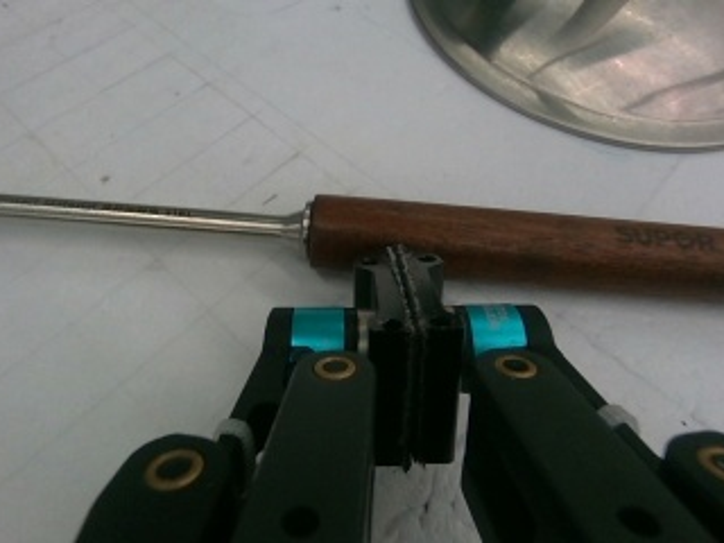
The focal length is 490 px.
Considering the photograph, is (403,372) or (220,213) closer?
(403,372)

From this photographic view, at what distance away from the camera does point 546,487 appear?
0.160 ft

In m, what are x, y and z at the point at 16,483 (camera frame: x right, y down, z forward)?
(-0.065, 0.040, 0.089)

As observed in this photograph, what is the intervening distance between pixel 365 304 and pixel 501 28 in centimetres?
11.4

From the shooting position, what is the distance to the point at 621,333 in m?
0.113

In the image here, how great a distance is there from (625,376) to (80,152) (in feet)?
0.475

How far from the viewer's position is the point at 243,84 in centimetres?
14.5

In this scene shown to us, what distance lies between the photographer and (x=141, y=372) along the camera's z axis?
0.331 feet

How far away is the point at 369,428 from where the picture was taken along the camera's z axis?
0.055 metres

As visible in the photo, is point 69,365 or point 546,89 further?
point 546,89

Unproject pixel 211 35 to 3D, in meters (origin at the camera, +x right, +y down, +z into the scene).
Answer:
(-0.048, -0.076, 0.155)

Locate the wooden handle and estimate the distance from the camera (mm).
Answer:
[544, 243], 111 mm

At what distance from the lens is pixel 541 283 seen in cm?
11.6

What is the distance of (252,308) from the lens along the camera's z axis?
11.0 centimetres

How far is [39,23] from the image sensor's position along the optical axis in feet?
0.503

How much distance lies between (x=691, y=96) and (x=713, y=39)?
2.3cm

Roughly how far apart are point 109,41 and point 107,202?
67 millimetres

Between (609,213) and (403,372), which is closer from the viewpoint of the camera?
(403,372)
